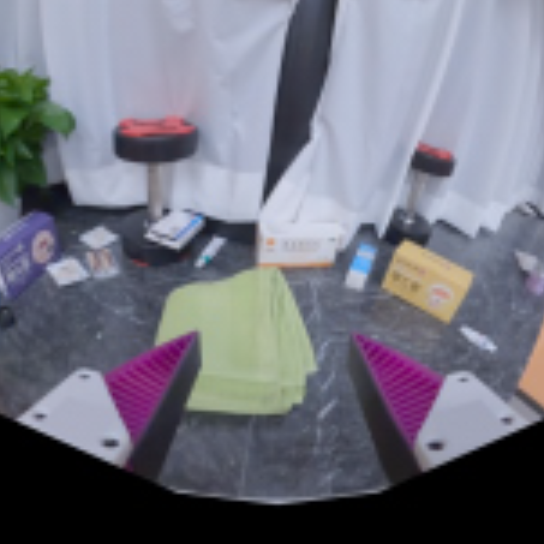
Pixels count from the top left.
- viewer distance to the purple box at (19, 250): 0.44 meters
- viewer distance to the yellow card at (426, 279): 0.57 meters
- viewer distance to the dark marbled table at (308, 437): 0.37 meters
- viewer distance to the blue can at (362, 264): 0.64 meters
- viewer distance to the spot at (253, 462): 0.34 meters
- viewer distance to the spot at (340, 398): 0.43 meters
